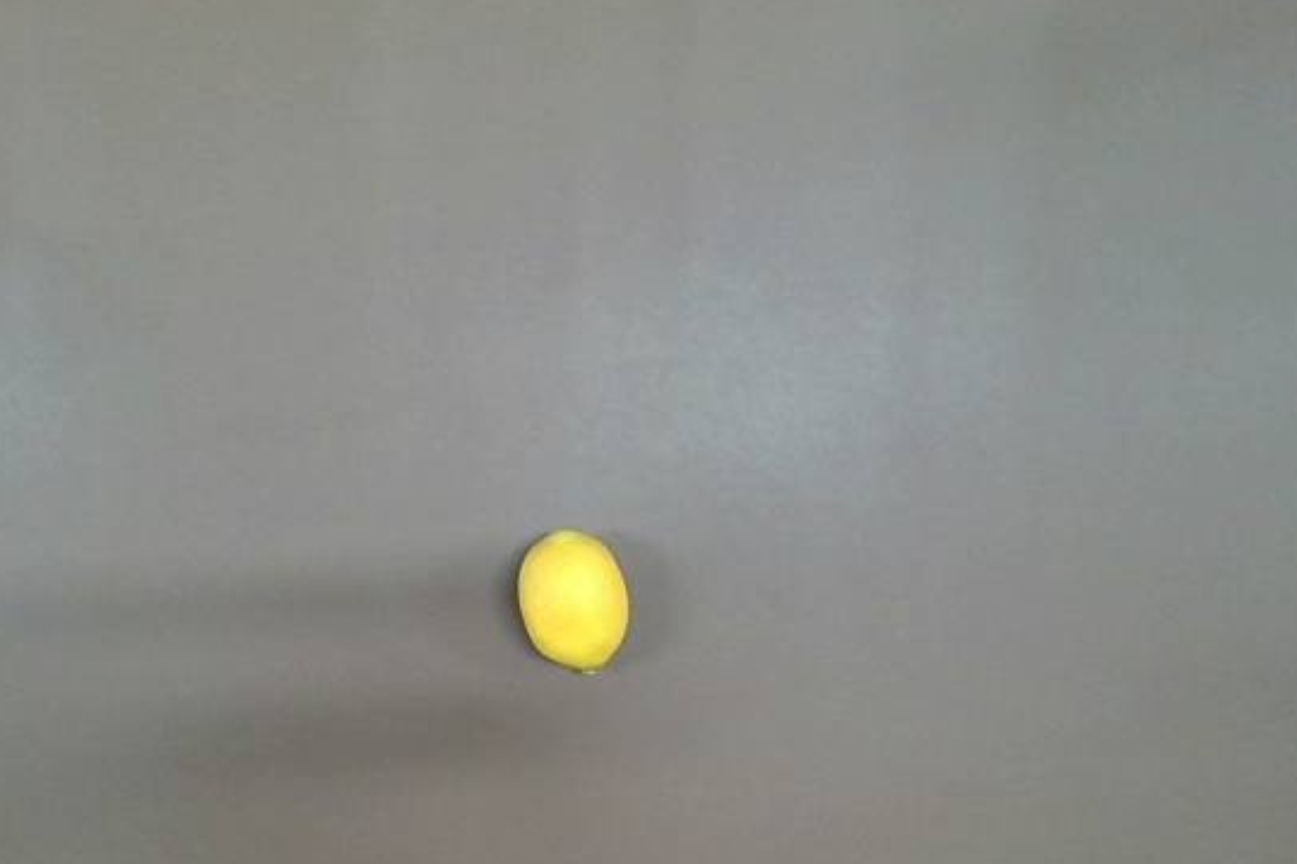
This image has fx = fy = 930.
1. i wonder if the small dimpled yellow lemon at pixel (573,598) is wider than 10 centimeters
no
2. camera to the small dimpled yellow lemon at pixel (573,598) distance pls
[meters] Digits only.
0.548
